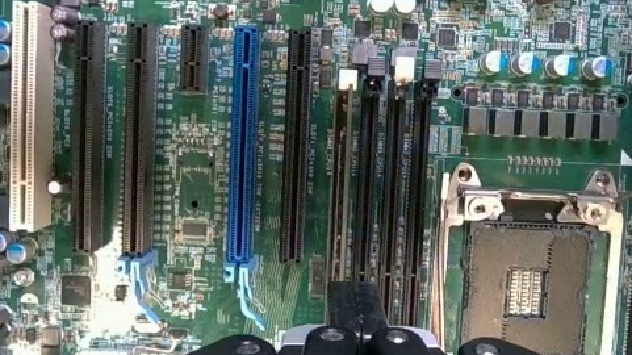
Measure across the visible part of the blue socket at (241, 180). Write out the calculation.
Real span ≈ 9.0 cm
Edges: (238, 265), (247, 25)
Span in pixels = √((247 - 238)² + (265 - 25)²) = 240 px
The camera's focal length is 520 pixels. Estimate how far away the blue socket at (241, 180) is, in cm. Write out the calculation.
Depth = focal length × real span / span in pixels = 520 × 9.0 / 240 = 19.5 cm
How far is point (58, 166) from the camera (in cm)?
20.3
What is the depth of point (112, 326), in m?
0.208
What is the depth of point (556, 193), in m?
0.205
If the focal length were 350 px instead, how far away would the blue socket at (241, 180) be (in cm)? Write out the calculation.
Depth = focal length × real span / span in pixels = 350 × 9.0 / 240 = 13.1 cm
